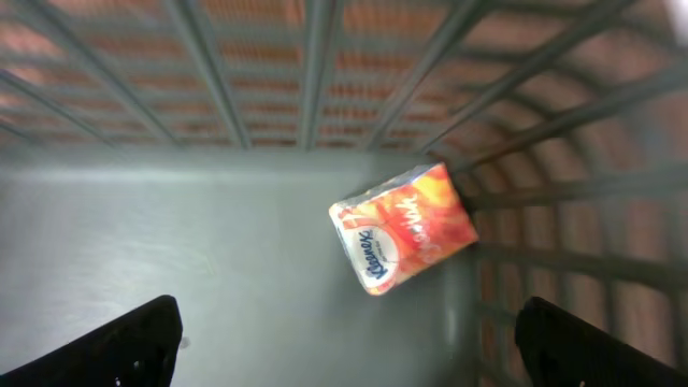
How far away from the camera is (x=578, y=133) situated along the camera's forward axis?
0.136 metres

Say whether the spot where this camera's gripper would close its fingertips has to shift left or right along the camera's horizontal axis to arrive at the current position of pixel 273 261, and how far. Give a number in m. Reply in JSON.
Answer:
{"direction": "left", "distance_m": 0.044}

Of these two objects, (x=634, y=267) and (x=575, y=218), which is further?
(x=575, y=218)

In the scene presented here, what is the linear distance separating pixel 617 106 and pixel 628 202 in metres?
0.033

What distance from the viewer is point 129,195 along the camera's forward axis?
20.6 cm

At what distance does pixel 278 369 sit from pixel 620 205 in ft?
0.630

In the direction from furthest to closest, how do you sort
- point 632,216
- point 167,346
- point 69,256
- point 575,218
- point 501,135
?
1. point 69,256
2. point 501,135
3. point 575,218
4. point 632,216
5. point 167,346

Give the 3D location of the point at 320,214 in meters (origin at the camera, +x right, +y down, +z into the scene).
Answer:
(-0.016, 0.013, 0.223)

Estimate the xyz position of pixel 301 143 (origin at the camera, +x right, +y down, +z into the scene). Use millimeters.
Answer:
(-26, -29, 203)

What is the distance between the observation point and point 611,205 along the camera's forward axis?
0.417ft

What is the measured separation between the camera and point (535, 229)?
168 millimetres

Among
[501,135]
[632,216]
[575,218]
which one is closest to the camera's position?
[632,216]

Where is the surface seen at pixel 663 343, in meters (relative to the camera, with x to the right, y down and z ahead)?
(0.103, 0.049, 0.112)

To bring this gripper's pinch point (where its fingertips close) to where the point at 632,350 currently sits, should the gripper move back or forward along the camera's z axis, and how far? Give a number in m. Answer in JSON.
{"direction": "back", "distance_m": 0.031}

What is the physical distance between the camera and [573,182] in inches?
5.67

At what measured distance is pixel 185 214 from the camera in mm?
210

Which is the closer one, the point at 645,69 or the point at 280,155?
the point at 645,69

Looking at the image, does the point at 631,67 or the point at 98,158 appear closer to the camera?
the point at 631,67

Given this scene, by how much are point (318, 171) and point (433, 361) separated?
144 mm

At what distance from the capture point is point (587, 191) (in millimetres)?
138

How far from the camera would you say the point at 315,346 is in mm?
215

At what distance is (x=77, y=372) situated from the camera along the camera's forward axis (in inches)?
2.50

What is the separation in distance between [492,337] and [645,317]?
96mm

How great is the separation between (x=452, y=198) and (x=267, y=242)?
0.116m

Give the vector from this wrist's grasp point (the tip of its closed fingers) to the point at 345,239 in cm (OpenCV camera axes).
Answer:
(0.0, -0.8, 10.1)

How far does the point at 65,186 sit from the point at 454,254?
239 mm

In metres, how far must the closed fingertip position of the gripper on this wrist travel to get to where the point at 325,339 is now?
0.134
